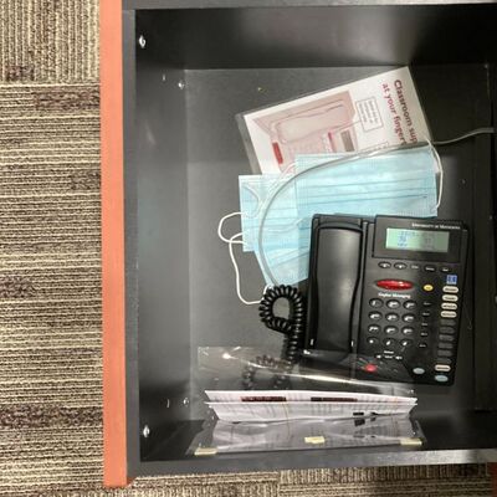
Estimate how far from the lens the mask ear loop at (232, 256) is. The depth is 47.6 inches.
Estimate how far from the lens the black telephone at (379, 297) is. The depth is 44.9 inches.
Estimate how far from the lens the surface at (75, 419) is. The depth is 52.6 inches.
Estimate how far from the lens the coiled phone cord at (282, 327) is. The depth is 46.5 inches.
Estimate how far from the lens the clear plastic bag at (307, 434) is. The depth is 41.4 inches.
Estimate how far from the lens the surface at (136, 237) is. The depth is 38.0 inches.
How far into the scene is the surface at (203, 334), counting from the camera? Roughly 47.1 inches.
